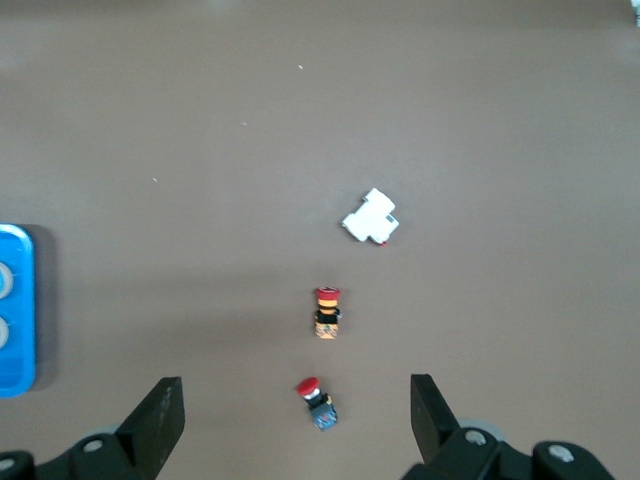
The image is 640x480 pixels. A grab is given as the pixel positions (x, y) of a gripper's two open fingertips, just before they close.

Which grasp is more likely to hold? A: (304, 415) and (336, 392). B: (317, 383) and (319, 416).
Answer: A

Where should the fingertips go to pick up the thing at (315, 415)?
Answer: [[304, 409], [333, 390]]

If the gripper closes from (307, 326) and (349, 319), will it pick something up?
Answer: Yes

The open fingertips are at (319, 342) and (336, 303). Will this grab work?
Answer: No

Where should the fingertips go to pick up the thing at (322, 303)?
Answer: [[309, 311], [346, 310]]

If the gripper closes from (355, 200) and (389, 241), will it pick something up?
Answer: Yes

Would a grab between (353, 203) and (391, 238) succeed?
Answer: Yes

